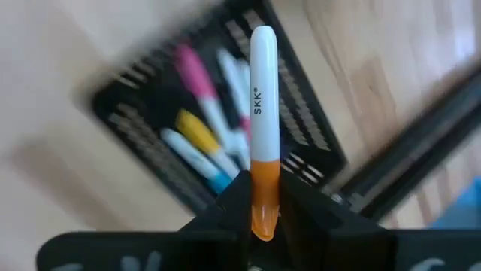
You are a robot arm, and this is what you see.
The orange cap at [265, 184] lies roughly 1.5 centimetres from the fingertips.
